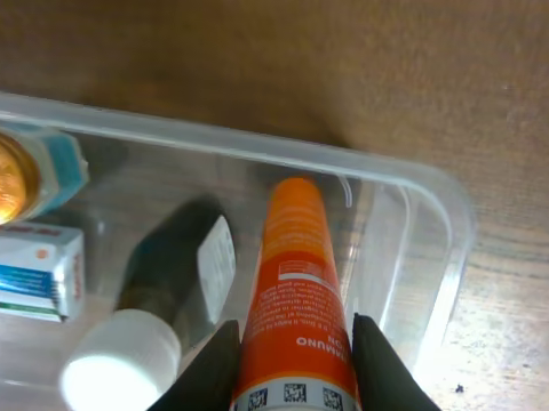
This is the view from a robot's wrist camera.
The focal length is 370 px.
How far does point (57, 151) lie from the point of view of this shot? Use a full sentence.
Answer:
In this image, the depth of point (57, 151) is roughly 7.0 in.
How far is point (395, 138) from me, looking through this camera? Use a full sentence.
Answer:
In camera coordinates, point (395, 138) has a depth of 7.7 in.
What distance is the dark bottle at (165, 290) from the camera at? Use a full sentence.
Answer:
Seen from the camera, the dark bottle at (165, 290) lies at a depth of 5.3 in.
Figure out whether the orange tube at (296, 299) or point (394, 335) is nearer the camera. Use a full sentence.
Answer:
Out of point (394, 335) and the orange tube at (296, 299), closest to the camera is the orange tube at (296, 299).
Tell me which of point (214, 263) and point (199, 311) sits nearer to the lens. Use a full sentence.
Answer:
Of point (199, 311) and point (214, 263), the one nearer the lens is point (199, 311).
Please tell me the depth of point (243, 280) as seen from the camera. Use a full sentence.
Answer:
The range from the camera to point (243, 280) is 8.8 in.
